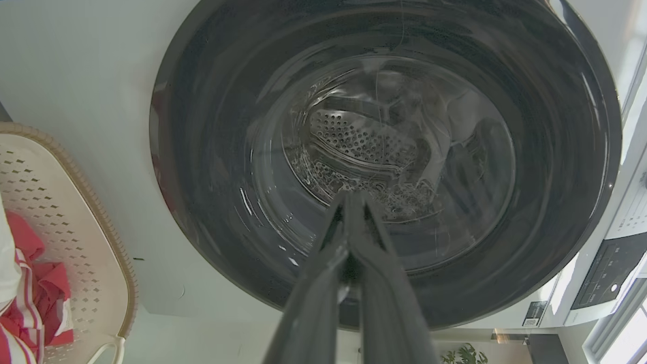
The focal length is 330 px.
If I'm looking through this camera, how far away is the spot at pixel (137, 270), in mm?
563
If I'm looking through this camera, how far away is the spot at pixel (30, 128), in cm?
34.4
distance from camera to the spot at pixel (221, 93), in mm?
340
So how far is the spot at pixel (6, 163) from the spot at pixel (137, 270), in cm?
26.7
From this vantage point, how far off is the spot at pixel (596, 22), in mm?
271
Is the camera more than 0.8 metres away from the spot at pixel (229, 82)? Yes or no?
no
